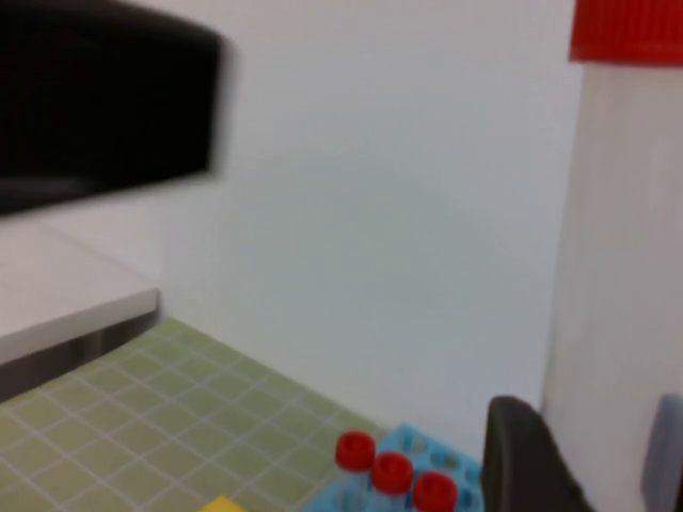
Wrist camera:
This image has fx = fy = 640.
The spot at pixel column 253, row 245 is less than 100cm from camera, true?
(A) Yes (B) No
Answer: (A)
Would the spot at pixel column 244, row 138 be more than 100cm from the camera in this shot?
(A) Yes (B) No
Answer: (B)
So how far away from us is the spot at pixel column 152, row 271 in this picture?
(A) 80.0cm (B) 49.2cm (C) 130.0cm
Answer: (A)
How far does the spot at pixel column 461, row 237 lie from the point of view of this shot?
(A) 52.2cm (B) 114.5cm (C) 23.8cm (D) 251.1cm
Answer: (A)
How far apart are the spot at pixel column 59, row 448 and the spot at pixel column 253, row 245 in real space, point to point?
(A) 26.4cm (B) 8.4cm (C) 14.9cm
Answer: (A)
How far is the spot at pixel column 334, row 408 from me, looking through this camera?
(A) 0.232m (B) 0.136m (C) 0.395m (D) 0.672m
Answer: (D)
